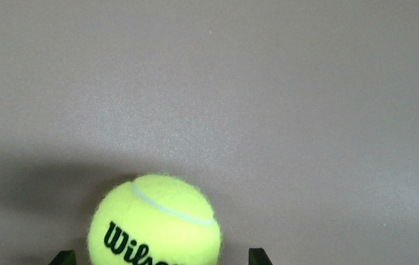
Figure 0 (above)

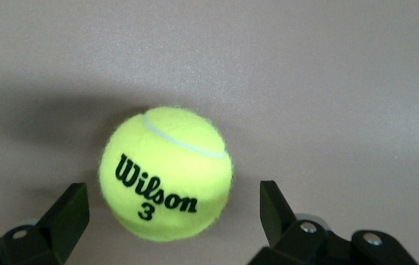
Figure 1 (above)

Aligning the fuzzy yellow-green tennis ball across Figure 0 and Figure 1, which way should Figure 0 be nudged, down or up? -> Up.
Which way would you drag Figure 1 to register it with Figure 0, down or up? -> Down.
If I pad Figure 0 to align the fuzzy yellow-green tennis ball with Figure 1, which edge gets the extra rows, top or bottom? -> Bottom.
